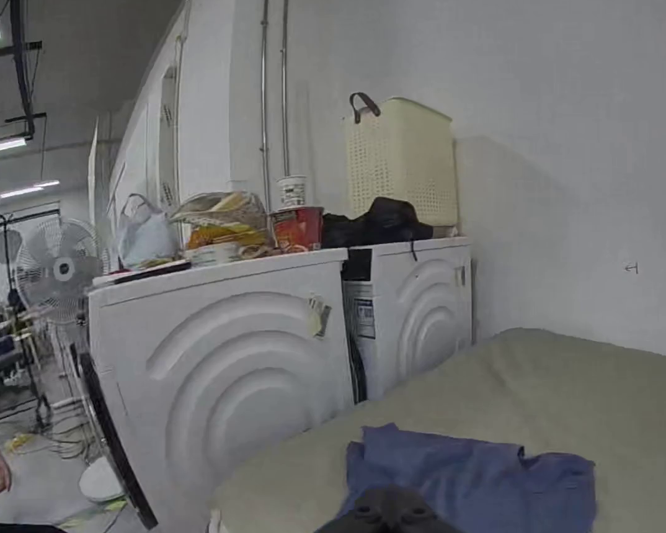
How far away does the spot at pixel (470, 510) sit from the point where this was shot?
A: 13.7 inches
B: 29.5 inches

A

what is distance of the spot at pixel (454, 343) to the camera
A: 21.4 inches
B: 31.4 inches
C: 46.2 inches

C

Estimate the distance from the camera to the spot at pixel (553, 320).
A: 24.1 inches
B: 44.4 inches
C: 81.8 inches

B

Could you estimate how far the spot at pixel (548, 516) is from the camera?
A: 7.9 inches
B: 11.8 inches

B

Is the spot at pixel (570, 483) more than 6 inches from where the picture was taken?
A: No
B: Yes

B

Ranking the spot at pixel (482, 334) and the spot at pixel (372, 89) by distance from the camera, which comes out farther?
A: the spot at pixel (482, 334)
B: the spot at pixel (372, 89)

B

